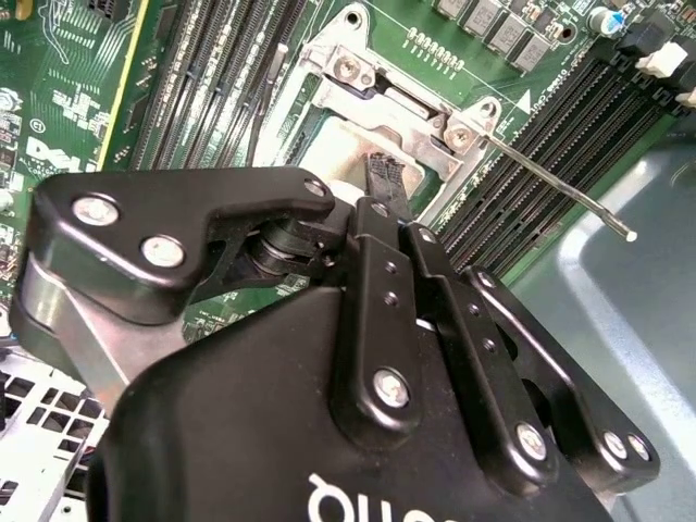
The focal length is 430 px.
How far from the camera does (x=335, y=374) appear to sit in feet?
0.236

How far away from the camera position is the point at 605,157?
0.528 feet

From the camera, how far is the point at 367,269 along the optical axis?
94 millimetres

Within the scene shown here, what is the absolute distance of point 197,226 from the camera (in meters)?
0.081

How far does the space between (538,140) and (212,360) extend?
14.4 cm

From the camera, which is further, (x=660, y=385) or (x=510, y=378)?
(x=660, y=385)

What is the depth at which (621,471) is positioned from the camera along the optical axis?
0.277 ft

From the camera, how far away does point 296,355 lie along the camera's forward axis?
0.240 feet

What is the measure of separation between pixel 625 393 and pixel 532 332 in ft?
0.163

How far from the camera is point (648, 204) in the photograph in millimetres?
159

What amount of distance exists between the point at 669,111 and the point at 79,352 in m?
0.179

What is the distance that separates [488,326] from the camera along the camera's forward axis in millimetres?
99

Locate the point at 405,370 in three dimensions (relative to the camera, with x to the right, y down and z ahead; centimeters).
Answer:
(1.0, 1.9, 7.3)

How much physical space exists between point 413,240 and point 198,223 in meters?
0.067

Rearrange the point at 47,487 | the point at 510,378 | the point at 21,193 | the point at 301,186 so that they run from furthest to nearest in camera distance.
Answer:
the point at 47,487, the point at 21,193, the point at 301,186, the point at 510,378

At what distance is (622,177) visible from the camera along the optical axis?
0.557 ft

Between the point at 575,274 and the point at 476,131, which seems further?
the point at 575,274

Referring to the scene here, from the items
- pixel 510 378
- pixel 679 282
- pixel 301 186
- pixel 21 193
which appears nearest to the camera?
pixel 510 378

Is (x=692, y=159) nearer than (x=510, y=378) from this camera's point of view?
No

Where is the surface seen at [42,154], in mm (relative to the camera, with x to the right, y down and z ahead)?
(-116, -40, 163)

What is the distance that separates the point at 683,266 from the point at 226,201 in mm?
143

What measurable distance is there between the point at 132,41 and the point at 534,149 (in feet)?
0.448

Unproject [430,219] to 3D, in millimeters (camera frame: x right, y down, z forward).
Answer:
(35, -17, 178)
